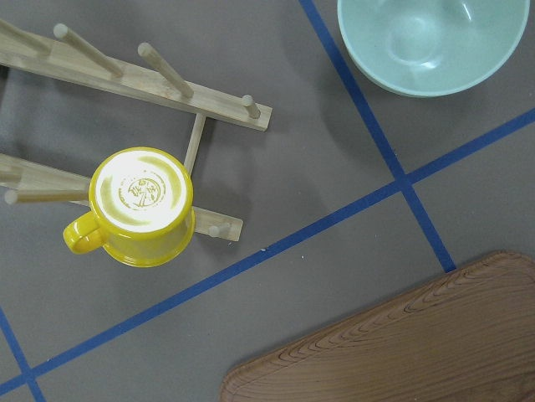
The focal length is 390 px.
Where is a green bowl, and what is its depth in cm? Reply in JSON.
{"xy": [419, 48], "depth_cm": 32.7}
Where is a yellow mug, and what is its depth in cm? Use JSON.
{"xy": [140, 218], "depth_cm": 25.0}
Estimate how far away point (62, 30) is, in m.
0.23
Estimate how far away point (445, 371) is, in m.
0.32
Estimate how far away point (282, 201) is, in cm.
35.1
